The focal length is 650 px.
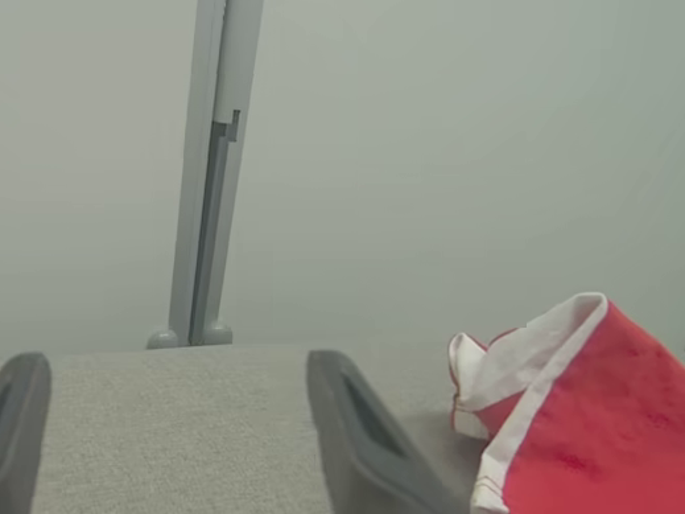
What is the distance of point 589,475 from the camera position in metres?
0.328

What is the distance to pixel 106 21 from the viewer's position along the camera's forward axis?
60.4 cm

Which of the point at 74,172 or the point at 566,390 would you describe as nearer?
the point at 566,390

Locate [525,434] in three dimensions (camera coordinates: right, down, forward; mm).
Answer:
(82, 82, 326)

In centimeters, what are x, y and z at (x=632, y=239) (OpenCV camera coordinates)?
(44.0, -2.5, 114.3)

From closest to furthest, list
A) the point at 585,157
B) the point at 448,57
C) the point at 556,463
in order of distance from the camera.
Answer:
1. the point at 556,463
2. the point at 448,57
3. the point at 585,157

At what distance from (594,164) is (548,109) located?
0.134m

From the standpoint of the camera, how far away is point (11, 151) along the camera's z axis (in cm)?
59.1

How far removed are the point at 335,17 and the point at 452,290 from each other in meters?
0.430

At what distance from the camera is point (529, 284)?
1.068m

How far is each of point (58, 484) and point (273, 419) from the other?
13.7 centimetres

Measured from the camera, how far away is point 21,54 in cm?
56.8

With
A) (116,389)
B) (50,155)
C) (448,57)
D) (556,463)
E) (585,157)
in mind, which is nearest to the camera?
(556,463)

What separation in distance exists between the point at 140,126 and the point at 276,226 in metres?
0.218

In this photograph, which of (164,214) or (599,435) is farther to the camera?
(164,214)

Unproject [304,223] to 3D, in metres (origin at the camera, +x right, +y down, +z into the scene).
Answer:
(-0.049, -0.041, 0.825)

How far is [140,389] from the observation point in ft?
1.293

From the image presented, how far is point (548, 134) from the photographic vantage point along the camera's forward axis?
967mm

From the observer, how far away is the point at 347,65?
775 mm

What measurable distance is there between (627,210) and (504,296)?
23.3 cm

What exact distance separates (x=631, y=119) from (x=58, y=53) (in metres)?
0.801

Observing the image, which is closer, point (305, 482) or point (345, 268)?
point (305, 482)

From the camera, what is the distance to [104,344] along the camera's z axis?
723 millimetres
